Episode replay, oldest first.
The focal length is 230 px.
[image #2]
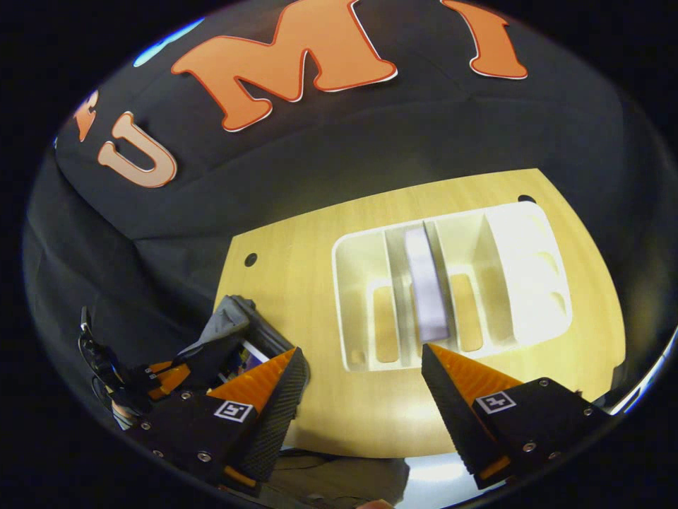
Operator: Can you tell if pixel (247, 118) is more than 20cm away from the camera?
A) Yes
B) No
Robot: A
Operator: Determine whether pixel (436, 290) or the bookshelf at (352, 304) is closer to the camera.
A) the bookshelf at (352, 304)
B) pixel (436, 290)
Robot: B
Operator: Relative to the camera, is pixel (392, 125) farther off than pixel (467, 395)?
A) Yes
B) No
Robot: A
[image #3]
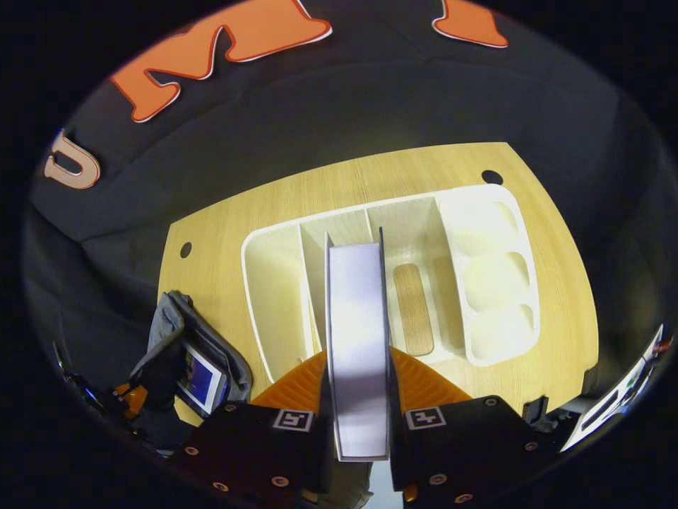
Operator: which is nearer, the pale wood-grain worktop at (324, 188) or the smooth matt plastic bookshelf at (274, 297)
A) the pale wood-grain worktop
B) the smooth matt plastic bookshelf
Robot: B
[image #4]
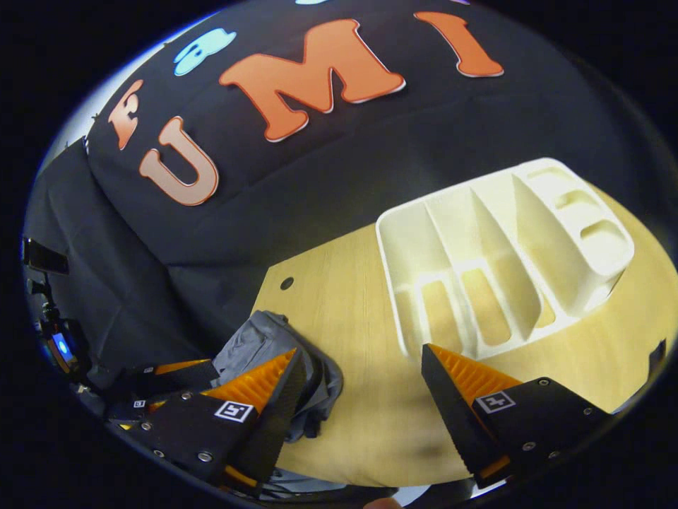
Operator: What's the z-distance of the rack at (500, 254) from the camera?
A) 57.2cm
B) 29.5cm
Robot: B
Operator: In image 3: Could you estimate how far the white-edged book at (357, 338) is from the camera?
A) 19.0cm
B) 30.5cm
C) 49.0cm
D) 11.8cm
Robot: D
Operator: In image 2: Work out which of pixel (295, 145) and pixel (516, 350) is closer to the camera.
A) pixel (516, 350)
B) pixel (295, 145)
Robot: A
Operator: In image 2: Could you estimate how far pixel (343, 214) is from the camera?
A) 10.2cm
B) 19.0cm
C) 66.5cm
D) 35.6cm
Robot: C
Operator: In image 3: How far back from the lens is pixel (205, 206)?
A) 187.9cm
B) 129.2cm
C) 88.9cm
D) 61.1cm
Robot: D
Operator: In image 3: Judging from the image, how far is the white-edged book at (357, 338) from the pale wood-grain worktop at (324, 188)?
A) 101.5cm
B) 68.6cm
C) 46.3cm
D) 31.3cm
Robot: C
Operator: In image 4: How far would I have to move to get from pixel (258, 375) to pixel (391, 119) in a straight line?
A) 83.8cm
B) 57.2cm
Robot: B
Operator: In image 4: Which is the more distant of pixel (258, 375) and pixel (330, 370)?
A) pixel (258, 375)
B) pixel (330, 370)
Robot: B
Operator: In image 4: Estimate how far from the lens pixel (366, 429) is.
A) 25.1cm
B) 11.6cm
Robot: A
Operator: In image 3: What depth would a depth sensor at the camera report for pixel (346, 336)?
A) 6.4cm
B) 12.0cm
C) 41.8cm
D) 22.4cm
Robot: B
